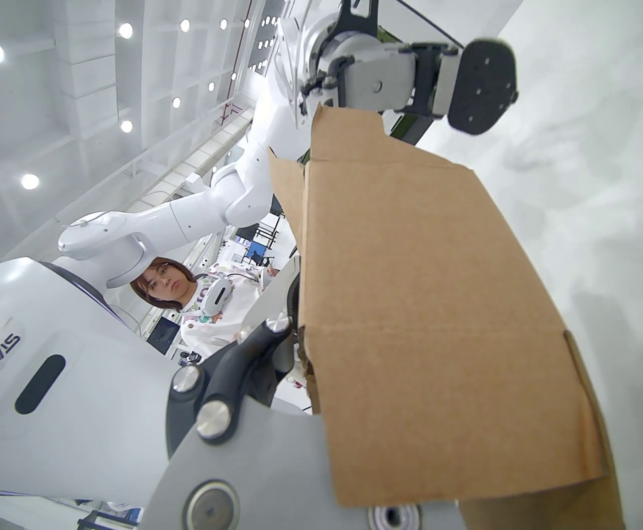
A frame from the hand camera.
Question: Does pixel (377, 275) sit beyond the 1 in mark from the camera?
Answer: yep

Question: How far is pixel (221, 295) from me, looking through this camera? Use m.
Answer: Around 0.902 m.

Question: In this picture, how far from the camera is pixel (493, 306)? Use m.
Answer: Depth: 0.068 m.

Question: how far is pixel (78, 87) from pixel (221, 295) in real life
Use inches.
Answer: Around 178.8 in, point to point.

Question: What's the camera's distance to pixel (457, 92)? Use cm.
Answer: Around 16.0 cm.

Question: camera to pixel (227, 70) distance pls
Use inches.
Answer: I'd say 216.8 in.

